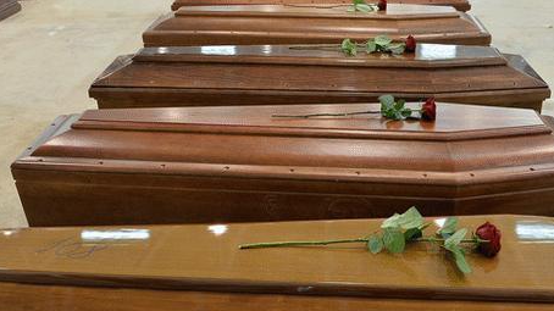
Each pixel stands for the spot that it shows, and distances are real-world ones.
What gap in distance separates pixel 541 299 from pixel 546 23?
3.85 m

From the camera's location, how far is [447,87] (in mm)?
2113

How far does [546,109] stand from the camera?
296 centimetres

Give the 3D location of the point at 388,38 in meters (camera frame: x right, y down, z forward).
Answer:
(0.43, -0.45, 2.50)

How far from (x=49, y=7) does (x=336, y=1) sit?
2855 mm

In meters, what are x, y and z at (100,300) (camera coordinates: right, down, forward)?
(-0.30, 0.25, 1.16)

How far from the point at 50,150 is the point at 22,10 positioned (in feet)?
12.4

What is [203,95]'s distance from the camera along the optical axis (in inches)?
86.6

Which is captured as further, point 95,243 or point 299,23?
point 299,23

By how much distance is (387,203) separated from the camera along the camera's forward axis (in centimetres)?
156

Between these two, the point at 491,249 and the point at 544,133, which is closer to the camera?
the point at 491,249

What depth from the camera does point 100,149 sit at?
1724mm

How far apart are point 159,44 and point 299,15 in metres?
0.61

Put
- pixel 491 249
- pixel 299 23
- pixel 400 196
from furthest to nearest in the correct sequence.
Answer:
pixel 299 23 → pixel 400 196 → pixel 491 249

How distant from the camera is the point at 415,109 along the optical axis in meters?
1.81

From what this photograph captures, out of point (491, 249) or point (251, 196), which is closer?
point (491, 249)

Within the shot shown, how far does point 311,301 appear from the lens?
3.66ft

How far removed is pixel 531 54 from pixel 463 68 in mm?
1825

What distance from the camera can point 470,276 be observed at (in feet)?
3.70

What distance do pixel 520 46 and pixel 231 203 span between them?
292 cm

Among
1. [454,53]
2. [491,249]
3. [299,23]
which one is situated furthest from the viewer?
[299,23]

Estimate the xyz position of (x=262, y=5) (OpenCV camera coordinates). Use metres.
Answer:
(-0.06, -0.70, 3.11)

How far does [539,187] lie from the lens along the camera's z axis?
5.02 ft
